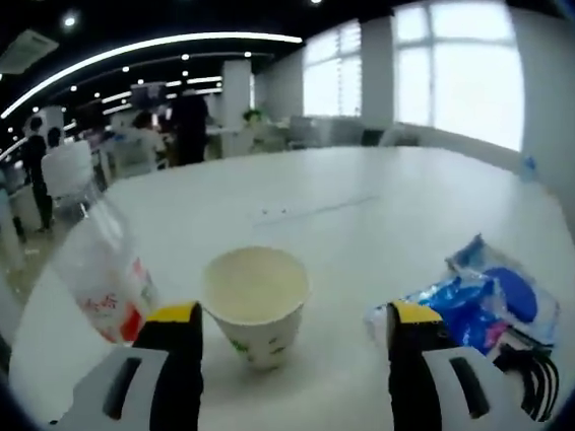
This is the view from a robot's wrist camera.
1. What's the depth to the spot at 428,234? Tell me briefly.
In this image, the depth of the spot at 428,234 is roughly 0.30 meters.
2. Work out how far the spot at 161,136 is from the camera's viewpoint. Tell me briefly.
The z-distance from the camera to the spot at 161,136 is 2.04 meters.
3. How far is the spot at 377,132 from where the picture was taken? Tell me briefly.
From the lens, the spot at 377,132 is about 2.28 meters away.
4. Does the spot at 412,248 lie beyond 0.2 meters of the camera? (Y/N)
Y
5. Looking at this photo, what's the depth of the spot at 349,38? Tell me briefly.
The spot at 349,38 sits 2.52 meters from the camera.
